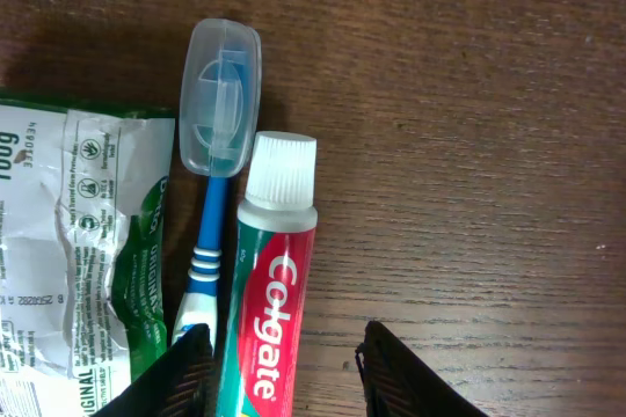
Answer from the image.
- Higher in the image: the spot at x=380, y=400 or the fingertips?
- the fingertips
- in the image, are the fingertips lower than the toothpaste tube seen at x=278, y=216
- yes
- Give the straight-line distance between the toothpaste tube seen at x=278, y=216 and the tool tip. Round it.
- 0.03 m
